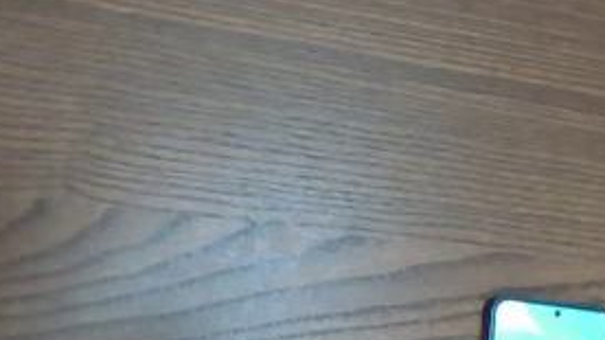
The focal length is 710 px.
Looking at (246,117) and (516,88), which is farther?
(516,88)

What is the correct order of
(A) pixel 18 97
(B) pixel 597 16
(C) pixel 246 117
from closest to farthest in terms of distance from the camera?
(A) pixel 18 97
(C) pixel 246 117
(B) pixel 597 16

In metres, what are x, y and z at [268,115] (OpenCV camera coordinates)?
(-0.016, -0.025, 0.344)

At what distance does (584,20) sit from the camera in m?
0.410

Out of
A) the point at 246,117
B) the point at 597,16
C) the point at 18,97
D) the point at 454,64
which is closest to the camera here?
the point at 18,97

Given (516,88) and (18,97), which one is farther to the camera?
(516,88)

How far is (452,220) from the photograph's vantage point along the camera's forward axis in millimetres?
362

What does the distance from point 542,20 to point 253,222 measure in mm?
201

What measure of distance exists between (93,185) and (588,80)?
0.895 feet

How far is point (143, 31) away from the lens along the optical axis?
33.5 centimetres

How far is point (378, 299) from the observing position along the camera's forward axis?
342 millimetres

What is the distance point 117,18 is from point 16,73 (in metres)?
0.051

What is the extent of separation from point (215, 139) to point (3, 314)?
12.0 centimetres

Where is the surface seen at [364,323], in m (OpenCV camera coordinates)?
(0.030, 0.074, 0.337)

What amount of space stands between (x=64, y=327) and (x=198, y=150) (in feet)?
0.323

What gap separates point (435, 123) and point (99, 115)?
0.543 feet

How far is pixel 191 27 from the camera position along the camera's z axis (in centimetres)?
34.2

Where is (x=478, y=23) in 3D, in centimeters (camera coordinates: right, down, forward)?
(9.4, -7.8, 38.9)

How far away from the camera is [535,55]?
0.396 metres

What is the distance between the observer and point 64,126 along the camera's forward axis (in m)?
0.316

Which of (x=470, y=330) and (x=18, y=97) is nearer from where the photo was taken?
(x=18, y=97)

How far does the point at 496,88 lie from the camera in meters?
0.385

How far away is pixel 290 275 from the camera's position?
13.06 inches
